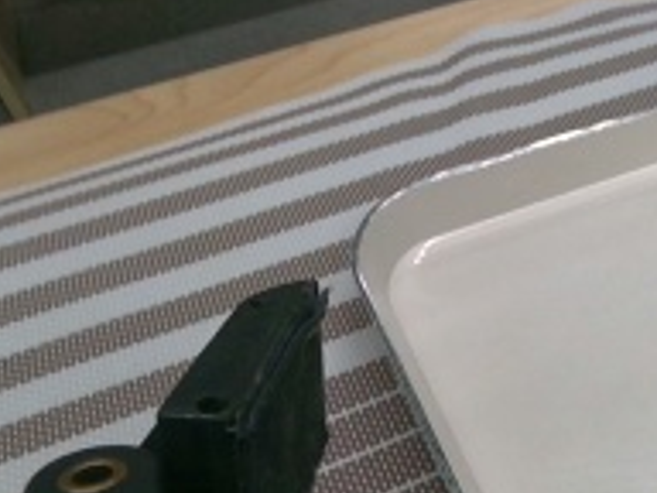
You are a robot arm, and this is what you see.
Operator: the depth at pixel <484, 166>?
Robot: 22.6 cm
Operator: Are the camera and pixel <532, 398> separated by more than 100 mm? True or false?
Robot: true
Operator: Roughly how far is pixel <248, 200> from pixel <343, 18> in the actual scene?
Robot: 130.9 cm
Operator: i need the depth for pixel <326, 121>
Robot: 28.5 cm
